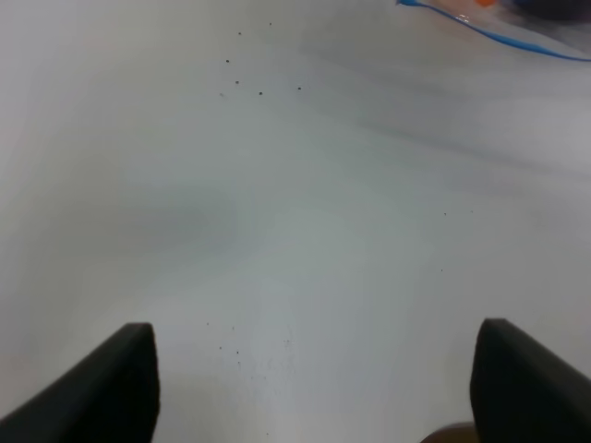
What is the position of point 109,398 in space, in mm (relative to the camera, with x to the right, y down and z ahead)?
(-35, 32, 103)

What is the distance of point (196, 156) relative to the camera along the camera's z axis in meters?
0.442

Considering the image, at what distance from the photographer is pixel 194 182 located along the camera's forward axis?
43.2cm

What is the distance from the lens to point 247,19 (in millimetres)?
505

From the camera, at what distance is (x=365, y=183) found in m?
0.440

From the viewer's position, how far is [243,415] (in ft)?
1.193

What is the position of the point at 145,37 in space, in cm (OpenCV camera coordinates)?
(-13.5, -16.3, 49.1)

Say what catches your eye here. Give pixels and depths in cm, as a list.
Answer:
- bag (499, 23): 51.9 cm

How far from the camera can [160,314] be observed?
38.6 centimetres

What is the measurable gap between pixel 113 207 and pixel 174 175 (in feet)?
0.168

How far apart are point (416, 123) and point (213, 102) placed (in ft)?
0.554

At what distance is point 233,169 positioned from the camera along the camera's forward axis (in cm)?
43.8

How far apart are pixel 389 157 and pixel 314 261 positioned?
0.111 m

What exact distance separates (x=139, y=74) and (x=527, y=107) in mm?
330

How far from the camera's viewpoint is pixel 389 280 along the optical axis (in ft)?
1.330
